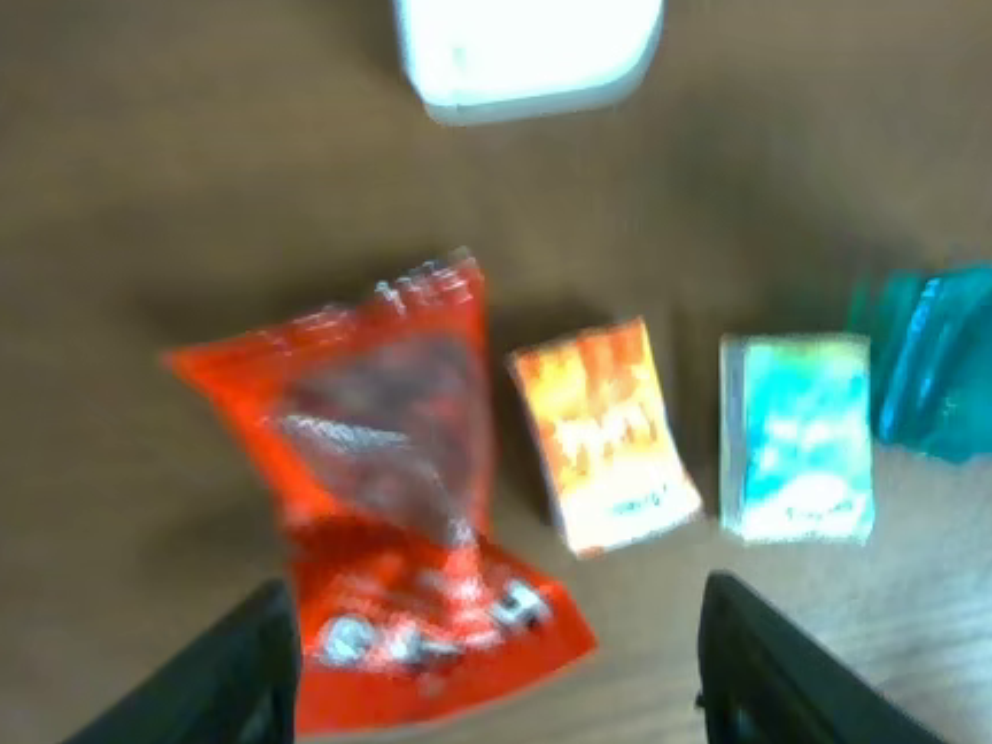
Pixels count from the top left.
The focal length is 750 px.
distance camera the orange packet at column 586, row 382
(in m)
about 0.262 m
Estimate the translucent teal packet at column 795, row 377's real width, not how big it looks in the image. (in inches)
about 2.1 in
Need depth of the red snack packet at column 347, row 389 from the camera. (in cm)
about 24.6 cm
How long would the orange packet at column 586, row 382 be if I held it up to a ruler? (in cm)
about 7.4 cm
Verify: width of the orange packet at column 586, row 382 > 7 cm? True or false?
false
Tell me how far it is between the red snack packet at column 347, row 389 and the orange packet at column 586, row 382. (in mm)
about 82 mm
